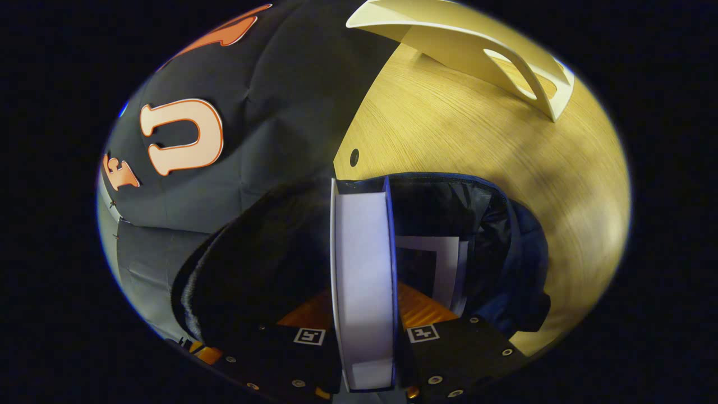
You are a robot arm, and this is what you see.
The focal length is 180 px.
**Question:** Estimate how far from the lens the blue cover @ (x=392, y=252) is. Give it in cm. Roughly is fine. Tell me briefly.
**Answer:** The camera depth at the blue cover @ (x=392, y=252) is 10 cm.

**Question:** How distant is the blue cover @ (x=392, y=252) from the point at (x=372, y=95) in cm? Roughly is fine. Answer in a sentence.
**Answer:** The distance of the point at (x=372, y=95) from the blue cover @ (x=392, y=252) is about 43 cm.

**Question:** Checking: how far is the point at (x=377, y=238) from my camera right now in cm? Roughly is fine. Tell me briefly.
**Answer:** The point at (x=377, y=238) sits 11 cm from the camera.

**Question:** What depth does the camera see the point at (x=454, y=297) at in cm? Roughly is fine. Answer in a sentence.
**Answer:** The point at (x=454, y=297) lies at roughly 15 cm from the camera.

